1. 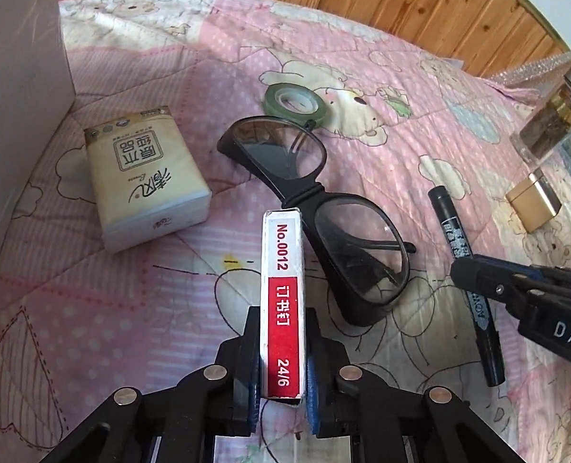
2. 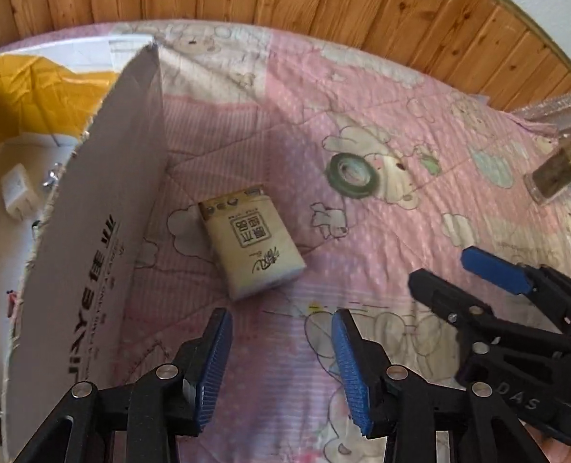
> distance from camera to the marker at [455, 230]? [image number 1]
It's roughly 16 cm from the lens.
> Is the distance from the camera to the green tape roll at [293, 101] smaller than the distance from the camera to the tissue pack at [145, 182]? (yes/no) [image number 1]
no
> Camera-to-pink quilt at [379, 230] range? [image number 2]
It's 26 cm away.
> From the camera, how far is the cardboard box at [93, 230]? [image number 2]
It's about 11 cm away.
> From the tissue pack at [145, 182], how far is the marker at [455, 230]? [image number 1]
I get 18 cm.
